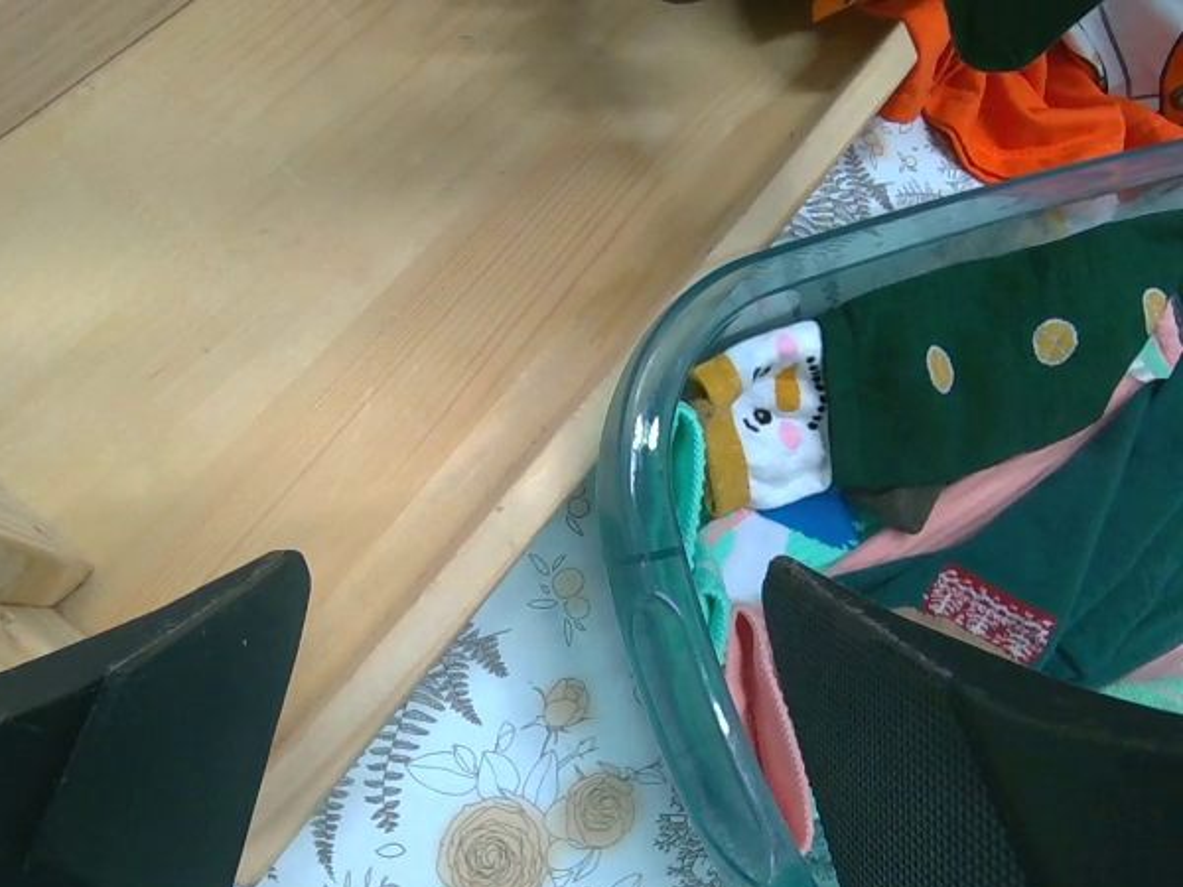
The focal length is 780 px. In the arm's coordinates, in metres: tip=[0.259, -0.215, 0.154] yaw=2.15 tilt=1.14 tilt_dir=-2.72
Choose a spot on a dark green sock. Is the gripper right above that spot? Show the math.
Dark green sock: pixel (967, 365)
Spot straight below the gripper: (445, 605)
Gap right in the picture ≈ 0.183 m
Gap up in the picture ≈ 0.088 m
Picture right, in the arm's axes = (cos(yaw), sin(yaw)) = (cos(2.15), sin(2.15)) = (-0.547, 0.837)
Picture up, in the arm's axes = (-sin(yaw), cos(yaw)) = (-0.837, -0.547)
Move = gap right * picture right + gap up * picture up = 0.183 * (-0.547, 0.837) + 0.088 * (-0.837, -0.547) = (-0.174, 0.105) m
Goal = tip + move = (0.259, -0.215) + (-0.174, 0.105) = (0.085, -0.110) m
Length of the move = sqrt((-0.174)^2 + 0.105^2) = 0.203 m
Lined up (within 0.02 m)? 0.203 >= 0.02, so no
